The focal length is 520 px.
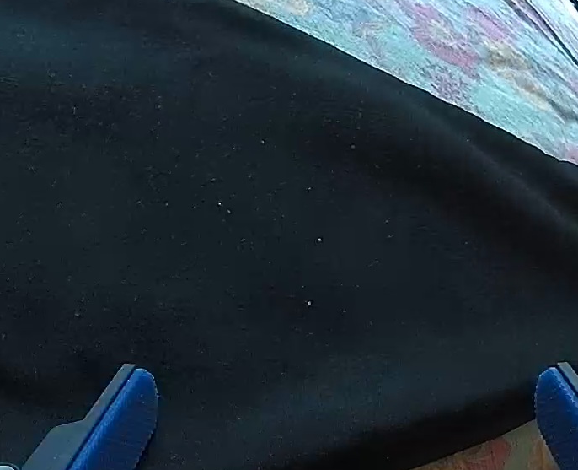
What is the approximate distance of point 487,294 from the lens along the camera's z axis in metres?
0.200

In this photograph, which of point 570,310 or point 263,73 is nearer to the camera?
point 263,73

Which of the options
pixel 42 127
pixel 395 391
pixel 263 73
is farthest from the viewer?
pixel 263 73

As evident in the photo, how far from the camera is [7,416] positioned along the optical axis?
9.9cm

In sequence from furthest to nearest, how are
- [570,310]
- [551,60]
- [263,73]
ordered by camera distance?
[551,60] → [570,310] → [263,73]

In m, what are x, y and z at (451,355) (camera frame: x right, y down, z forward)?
(0.057, 0.043, 0.174)

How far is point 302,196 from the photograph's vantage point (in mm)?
171

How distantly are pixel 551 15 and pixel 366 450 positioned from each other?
66.5 cm

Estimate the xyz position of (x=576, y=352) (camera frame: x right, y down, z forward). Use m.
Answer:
(0.136, 0.057, 0.214)

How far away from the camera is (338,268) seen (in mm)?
166

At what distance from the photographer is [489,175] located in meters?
0.228

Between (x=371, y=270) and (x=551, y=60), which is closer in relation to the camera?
(x=371, y=270)

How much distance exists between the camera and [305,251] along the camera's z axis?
0.530 feet

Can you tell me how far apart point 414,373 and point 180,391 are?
0.079m

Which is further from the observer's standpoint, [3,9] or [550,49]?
[550,49]

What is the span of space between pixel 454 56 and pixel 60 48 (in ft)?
0.877

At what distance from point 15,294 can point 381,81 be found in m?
0.169

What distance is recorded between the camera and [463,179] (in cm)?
21.7

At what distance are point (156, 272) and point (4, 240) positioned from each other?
41mm

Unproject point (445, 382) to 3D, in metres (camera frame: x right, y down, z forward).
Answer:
(0.053, 0.051, 0.166)

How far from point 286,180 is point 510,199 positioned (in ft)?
0.402

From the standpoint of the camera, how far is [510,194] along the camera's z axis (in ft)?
0.759

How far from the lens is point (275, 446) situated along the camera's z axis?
0.125 metres
